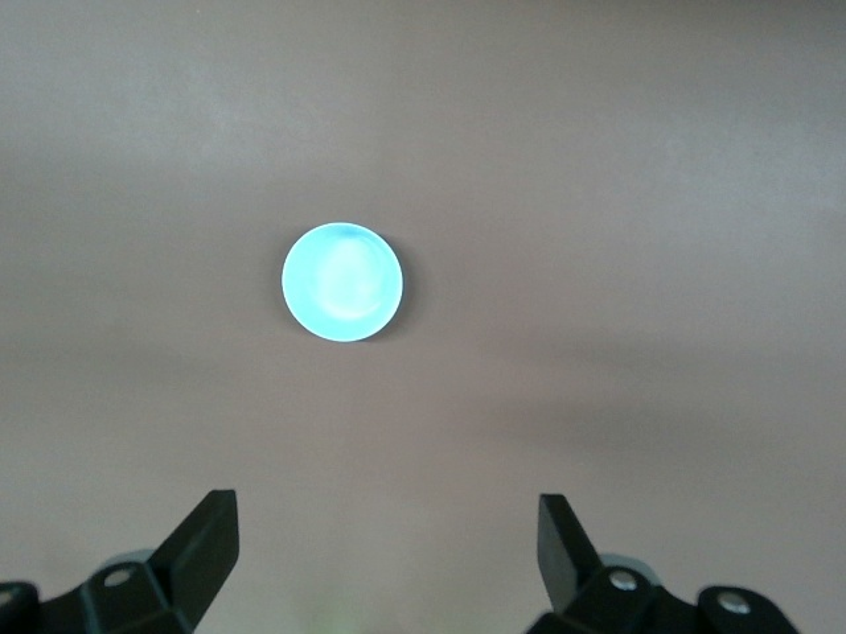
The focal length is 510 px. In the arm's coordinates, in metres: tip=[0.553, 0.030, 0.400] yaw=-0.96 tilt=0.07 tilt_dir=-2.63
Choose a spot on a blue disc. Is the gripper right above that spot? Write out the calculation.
Blue disc: at (341, 274)
Where the gripper would land: (415, 304)
Error right in the image ≈ -0.078 m
Error up in the image ≈ 0.035 m
Image right, in the arm's axes = (cos(yaw), sin(yaw)) = (cos(-0.96), sin(-0.96)) = (0.574, -0.819)
Image up, in the arm's axes = (-sin(yaw), cos(yaw)) = (0.819, 0.574)
Move = error right × image right + error up × image up = -0.078 × (0.574, -0.819) + 0.035 × (0.819, 0.574) = (-0.016, 0.084) m
Target = tip + move = (0.553, 0.030) + (-0.016, 0.084) = (0.537, 0.114) m
Length of the move = √((-0.016)² + 0.084²) = 0.086 m
Lined up (within 0.02 m)? 0.086 ≥ 0.02, so no
